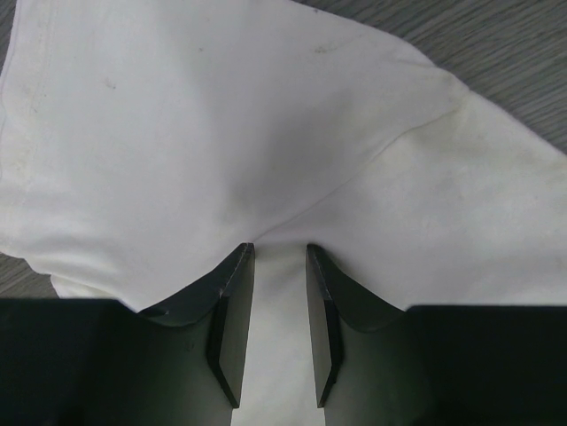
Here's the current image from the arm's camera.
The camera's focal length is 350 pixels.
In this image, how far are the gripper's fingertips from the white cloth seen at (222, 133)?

0.057 metres

